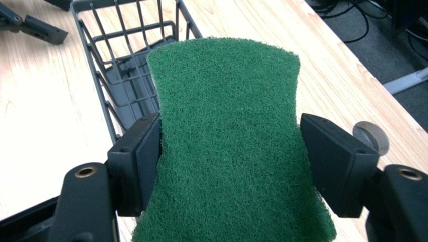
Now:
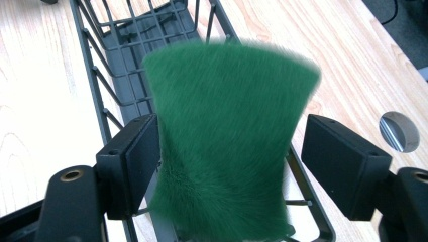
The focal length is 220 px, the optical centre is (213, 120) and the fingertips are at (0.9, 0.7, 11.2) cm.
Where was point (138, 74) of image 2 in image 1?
[138, 103]
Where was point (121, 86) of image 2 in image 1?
[124, 114]
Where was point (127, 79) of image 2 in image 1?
[130, 107]
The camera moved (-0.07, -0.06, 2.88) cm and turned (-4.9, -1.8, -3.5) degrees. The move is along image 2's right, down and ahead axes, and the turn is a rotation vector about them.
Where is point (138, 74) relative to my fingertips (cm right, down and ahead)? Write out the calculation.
Match in image 1: (138, 103)
Lens distortion: small
Without the rotation = (138, 103) rotated by (4.9, 1.8, 3.5) degrees = (147, 80)
Disparity in x = 147 − 138 = 9 px, too small to triangulate
Depth by eye ≈ 21.2 cm
Right of the camera = (x − centre x) × depth / focal length = (138 − 213) × 21.2 / 220 = -7.2 cm
Down from the camera = (y − centre y) × depth / focal length = (74 − 120) × 21.2 / 220 = -4.4 cm
From the fingertips = (right, down, depth) − fingertips = (-7.2, -4.4, 21.2) − (0.9, 0.7, 11.2) = (-8.1, -5.1, 10.0) cm
Between the fingers? no
